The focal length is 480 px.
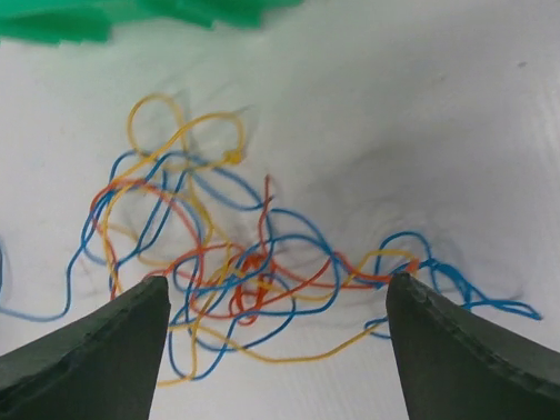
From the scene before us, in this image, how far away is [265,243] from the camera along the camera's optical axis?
254 millimetres

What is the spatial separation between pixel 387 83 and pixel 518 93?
0.05m

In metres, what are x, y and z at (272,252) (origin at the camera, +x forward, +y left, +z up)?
(0.253, 0.004, -0.023)

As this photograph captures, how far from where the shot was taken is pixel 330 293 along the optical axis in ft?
0.80

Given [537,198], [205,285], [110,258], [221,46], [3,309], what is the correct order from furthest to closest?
[3,309] → [110,258] → [205,285] → [221,46] → [537,198]

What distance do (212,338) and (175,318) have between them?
0.03 metres

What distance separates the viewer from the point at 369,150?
22.4 centimetres

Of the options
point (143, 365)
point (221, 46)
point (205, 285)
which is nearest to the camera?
point (143, 365)

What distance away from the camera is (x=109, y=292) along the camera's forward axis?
0.30 metres

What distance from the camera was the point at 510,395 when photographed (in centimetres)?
6.9

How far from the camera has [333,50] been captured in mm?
222

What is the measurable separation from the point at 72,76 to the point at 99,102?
0.02 metres

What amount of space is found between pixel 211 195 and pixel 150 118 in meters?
0.06

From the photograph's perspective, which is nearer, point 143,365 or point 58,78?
point 143,365

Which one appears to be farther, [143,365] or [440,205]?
[440,205]

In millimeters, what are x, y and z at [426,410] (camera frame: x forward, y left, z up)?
(109, -34, -46)

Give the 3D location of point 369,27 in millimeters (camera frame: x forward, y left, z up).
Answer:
(214, -40, 81)

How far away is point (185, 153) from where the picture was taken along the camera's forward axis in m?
0.26

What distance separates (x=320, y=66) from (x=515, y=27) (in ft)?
0.27

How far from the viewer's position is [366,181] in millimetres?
227

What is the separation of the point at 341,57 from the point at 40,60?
18.6cm

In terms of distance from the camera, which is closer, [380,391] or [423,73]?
[423,73]

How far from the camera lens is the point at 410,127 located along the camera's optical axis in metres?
0.21
